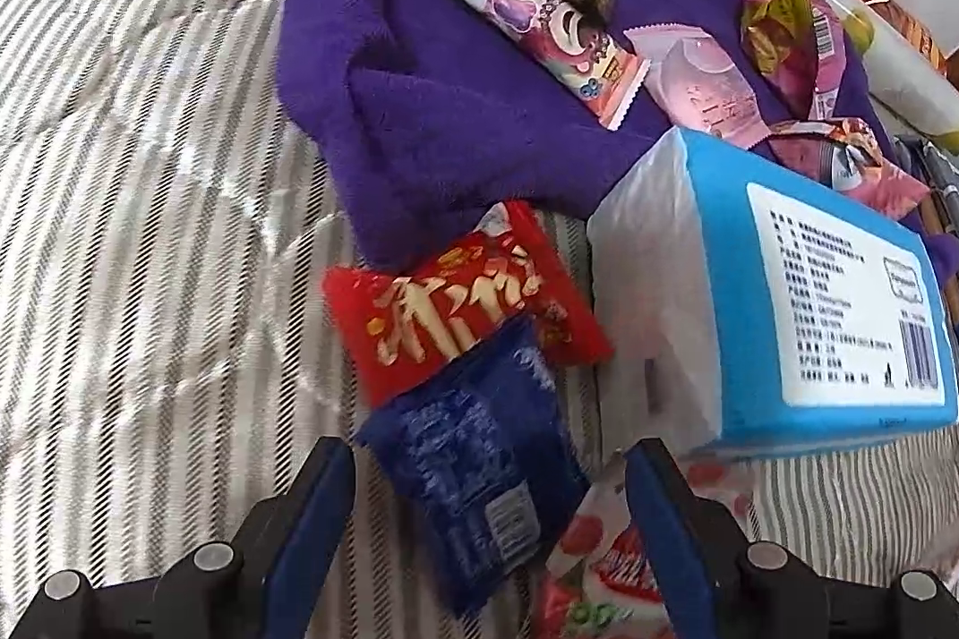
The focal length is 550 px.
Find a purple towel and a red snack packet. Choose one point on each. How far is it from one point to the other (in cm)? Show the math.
Purple towel: pixel (429, 115), depth ≈ 13.6 cm
Red snack packet: pixel (404, 326), depth ≈ 13.4 cm
Gap in the image plane ≈ 5.5 cm
Depth gap = 13.6 − 13.4 = 0.2 cm
Straight-line distance = √(gap in the image plane² + depth gap²) = √(5.5² + 0.2²) = 5.5 cm
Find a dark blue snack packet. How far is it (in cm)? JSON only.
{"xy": [479, 447], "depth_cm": 12.1}
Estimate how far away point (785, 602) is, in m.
0.062
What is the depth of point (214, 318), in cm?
13.4
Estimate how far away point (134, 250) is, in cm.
13.0
